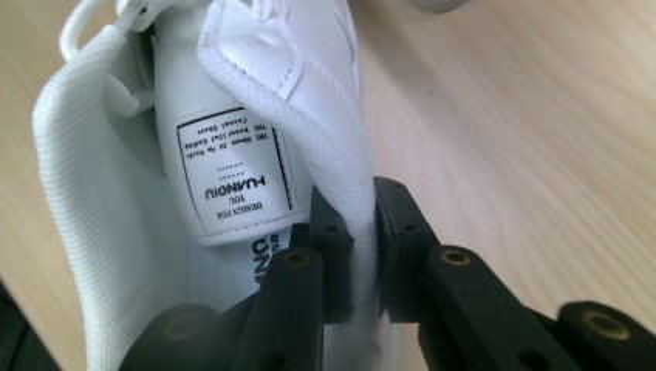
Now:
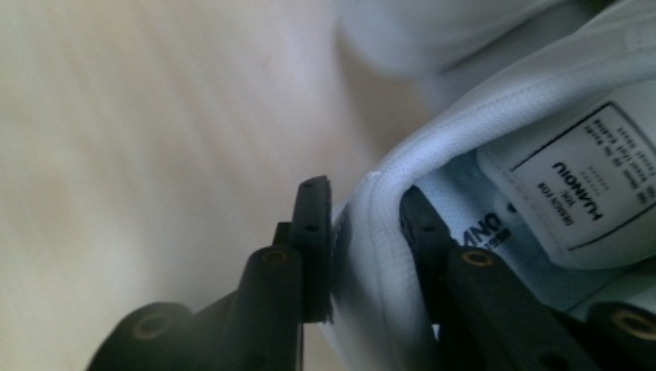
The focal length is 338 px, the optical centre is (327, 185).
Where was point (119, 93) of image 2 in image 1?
out of view
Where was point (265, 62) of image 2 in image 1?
out of view
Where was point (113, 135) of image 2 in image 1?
out of view
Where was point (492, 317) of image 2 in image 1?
on the gripper
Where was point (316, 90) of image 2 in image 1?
out of view
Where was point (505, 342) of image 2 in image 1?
on the gripper
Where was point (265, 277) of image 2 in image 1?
on the gripper
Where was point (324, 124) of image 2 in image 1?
out of view
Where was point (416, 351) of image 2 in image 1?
on the gripper
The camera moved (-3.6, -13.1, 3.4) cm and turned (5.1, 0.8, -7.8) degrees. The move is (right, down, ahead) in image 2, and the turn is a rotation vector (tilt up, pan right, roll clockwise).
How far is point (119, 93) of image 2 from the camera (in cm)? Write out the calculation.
Match in image 1: out of view, so can't triangulate
Estimated depth ≈ 20.0 cm
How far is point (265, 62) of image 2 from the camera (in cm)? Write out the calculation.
Match in image 1: out of view, so can't triangulate
Estimated depth ≈ 20.0 cm
